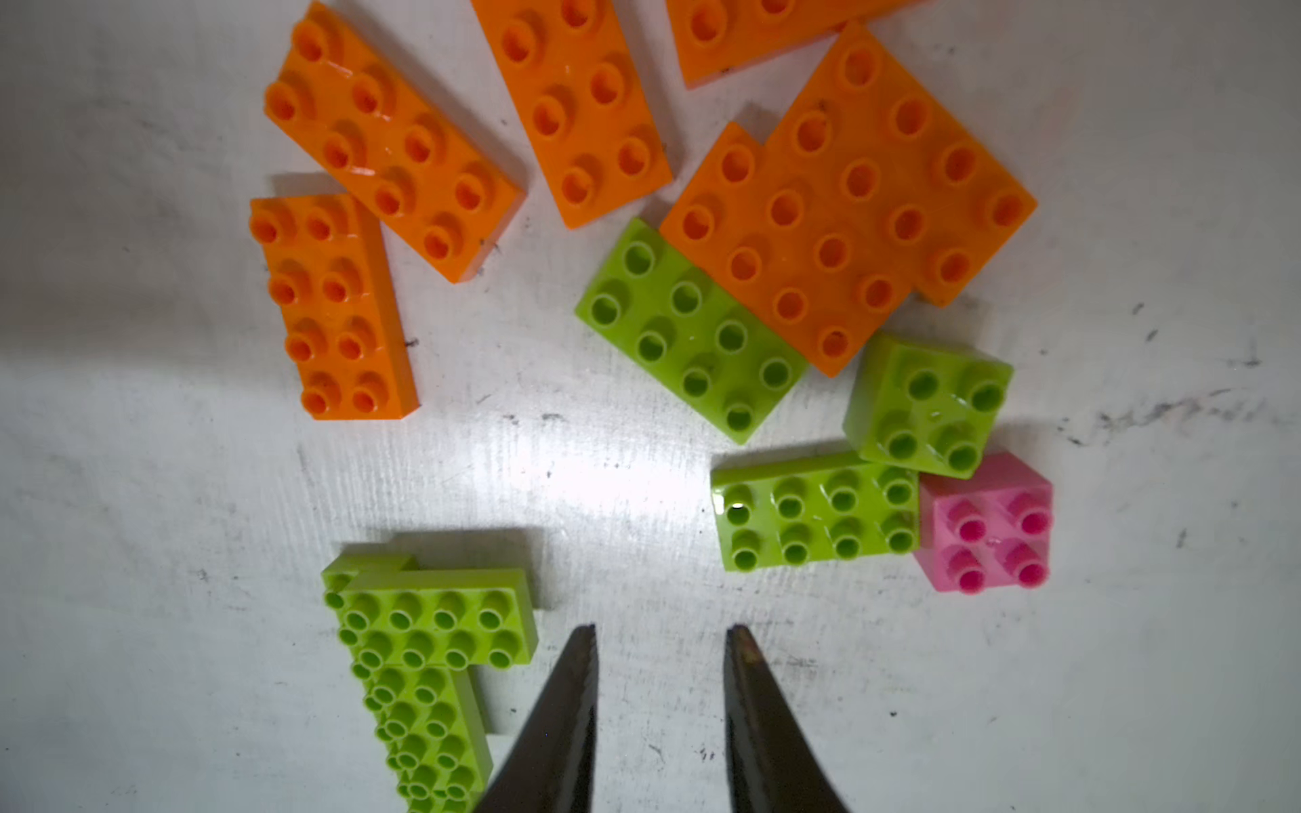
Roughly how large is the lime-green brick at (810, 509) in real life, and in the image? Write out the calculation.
Physical size ~ 6.0 cm
Opposite edges: (716, 520), (917, 498)
Size in pixels = sqrt((917 - 716)**2 + (520 - 498)**2) = 202 px
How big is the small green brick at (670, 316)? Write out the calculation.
Physical size ~ 6.2 cm
Opposite edges: (604, 263), (777, 402)
Size in pixels = sqrt((777 - 604)**2 + (402 - 263)**2) = 222 px
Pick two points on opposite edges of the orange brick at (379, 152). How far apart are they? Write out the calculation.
Physical size ~ 3.2 cm
Opposite edges: (346, 188), (427, 103)
Size in pixels = sqrt((427 - 346)**2 + (188 - 103)**2) = 117 px
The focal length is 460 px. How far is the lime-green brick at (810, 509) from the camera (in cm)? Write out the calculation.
Depth = focal length * physical size / size in pixels = 460 * 6.0 / 202 = 13.7 cm
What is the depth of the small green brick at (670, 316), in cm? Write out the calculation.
Depth = focal length * physical size / size in pixels = 460 * 6.2 / 222 = 12.8 cm
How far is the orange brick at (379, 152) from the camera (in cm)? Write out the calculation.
Depth = focal length * physical size / size in pixels = 460 * 3.2 / 117 = 12.6 cm
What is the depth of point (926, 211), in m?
0.116
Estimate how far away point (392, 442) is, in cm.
16.3
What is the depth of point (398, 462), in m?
0.166
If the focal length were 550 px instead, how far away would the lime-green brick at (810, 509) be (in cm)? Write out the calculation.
Depth = focal length * physical size / size in pixels = 550 * 6.0 / 202 = 16.3 cm
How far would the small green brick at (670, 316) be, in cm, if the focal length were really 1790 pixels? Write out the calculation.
Depth = focal length * physical size / size in pixels = 1790 * 6.2 / 222 = 50.0 cm
